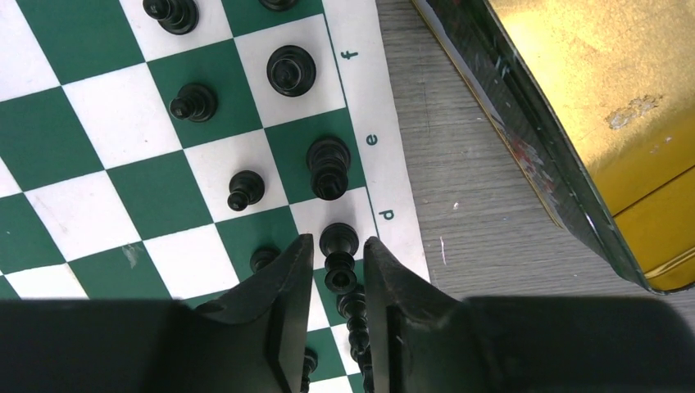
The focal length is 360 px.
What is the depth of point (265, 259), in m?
0.170
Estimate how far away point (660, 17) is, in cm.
14.1
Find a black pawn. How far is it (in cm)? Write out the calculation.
Pixel: (182, 20)
Endpoints: (152, 17), (197, 17)
Size in the image = 197 - 152 = 45 px
True size ≈ 1.7 cm
Distance from the camera = focal length × true size / size in the image = 360 × 1.7 / 45 = 13.6 cm
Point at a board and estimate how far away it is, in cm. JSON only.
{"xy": [121, 229], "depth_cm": 16.7}
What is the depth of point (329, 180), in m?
0.126
